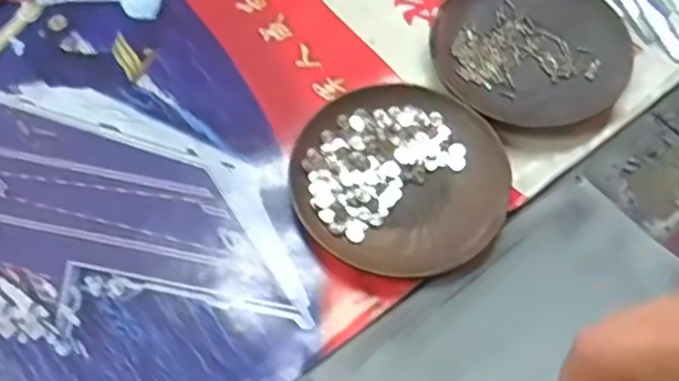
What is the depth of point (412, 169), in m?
0.348
